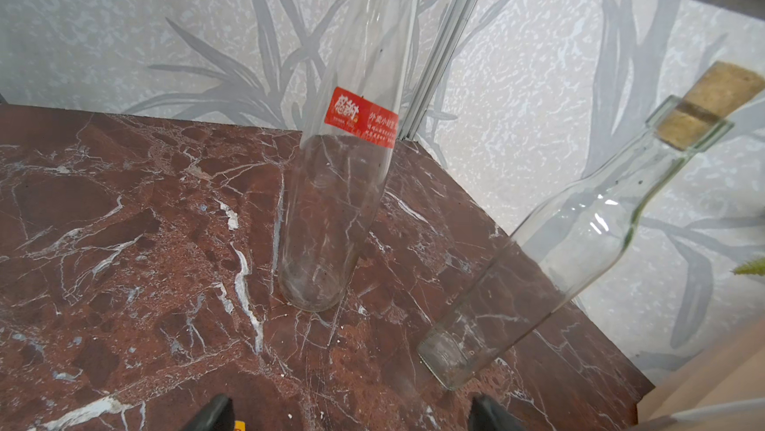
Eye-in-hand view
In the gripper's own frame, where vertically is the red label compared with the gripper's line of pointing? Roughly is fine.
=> The gripper's vertical error to the red label, expressed in its own frame, is 7 centimetres up.
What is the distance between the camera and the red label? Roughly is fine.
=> The camera is separated from the red label by 18 centimetres.
